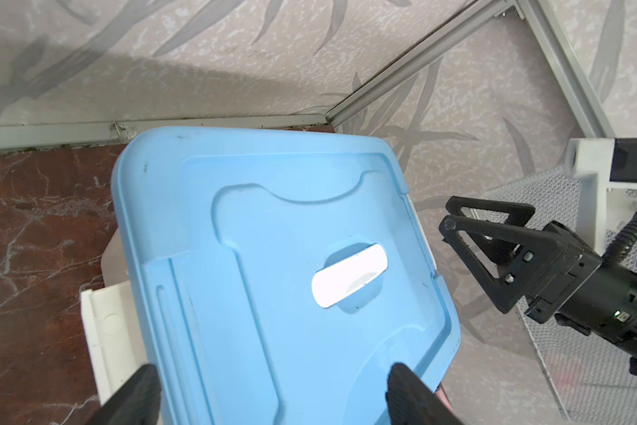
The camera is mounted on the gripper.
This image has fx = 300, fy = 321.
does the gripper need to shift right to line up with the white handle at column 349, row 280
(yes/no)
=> Yes.
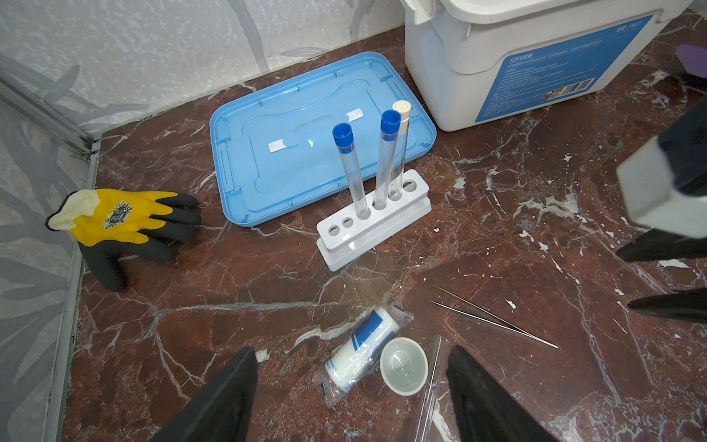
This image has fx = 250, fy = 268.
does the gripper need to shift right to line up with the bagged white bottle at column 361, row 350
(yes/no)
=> Yes.
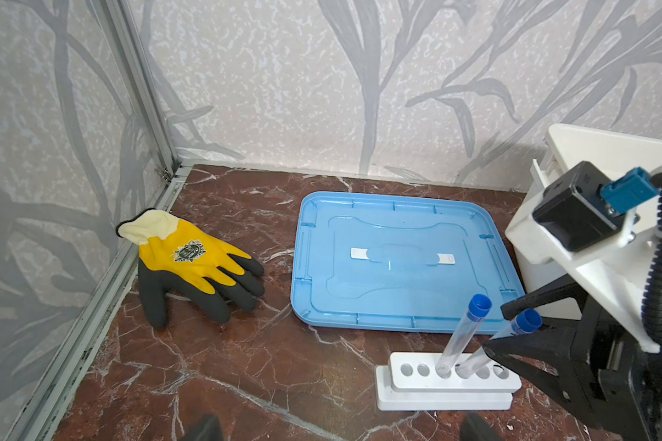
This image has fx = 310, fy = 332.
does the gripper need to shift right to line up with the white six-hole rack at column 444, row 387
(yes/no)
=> Yes.
